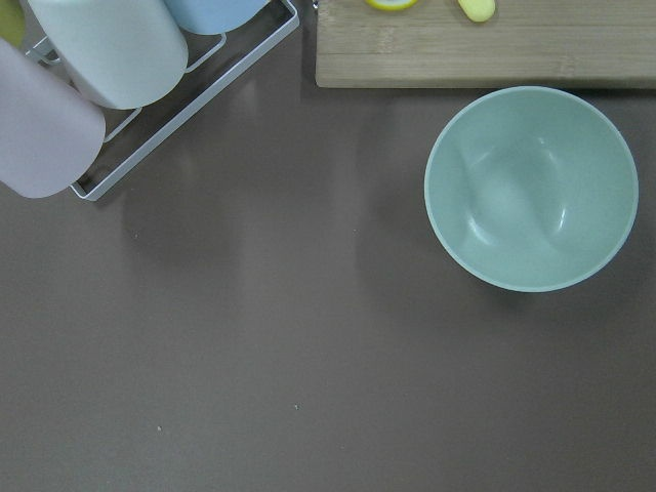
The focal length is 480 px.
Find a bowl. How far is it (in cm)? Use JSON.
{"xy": [531, 179], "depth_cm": 36.2}
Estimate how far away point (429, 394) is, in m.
0.36
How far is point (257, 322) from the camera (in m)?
0.38
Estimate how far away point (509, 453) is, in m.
0.35
